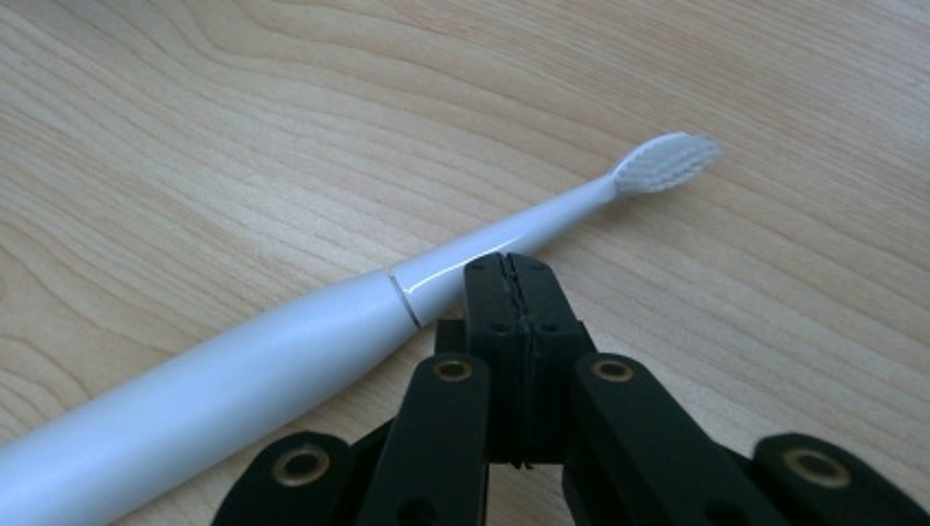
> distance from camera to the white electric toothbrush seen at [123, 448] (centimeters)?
Estimated at 9.8 centimeters.
